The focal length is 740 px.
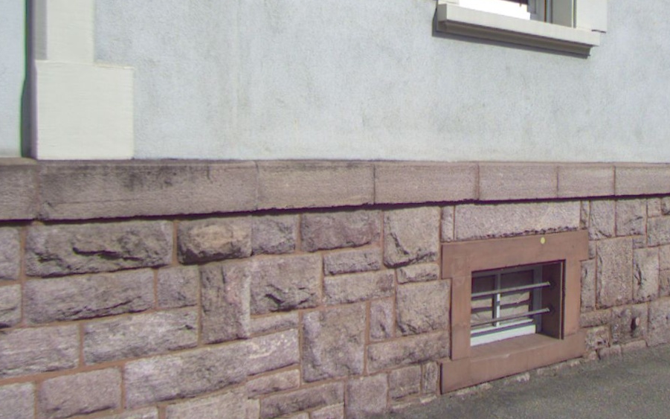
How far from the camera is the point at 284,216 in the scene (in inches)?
135

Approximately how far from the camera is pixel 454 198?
3986 millimetres

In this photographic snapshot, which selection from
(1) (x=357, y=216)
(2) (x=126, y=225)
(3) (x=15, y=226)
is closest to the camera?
(3) (x=15, y=226)

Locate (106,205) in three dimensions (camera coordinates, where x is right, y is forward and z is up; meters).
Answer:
(-0.86, 2.91, 0.02)

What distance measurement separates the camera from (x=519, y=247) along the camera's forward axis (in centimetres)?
434

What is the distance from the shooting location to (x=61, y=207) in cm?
282

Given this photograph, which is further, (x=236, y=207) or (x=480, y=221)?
(x=480, y=221)

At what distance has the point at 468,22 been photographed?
13.2 ft

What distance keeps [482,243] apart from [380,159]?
850 millimetres

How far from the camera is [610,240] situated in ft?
15.9

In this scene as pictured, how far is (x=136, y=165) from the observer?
2956 mm

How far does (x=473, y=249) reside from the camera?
162 inches

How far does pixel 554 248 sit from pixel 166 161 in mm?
2553

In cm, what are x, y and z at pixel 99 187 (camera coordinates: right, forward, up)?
(-88, 287, 8)

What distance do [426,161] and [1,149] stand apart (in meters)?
2.01

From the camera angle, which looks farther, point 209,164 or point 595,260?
point 595,260

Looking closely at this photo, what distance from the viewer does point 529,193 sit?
430 centimetres

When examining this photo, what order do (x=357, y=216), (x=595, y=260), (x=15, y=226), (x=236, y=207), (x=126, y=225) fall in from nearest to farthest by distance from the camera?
1. (x=15, y=226)
2. (x=126, y=225)
3. (x=236, y=207)
4. (x=357, y=216)
5. (x=595, y=260)

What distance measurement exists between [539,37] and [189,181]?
240 cm

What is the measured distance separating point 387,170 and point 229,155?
33.0 inches

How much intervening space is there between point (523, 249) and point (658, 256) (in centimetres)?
142

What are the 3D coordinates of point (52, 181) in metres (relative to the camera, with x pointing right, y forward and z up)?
(-1.02, 2.79, 0.10)

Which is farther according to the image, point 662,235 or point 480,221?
point 662,235
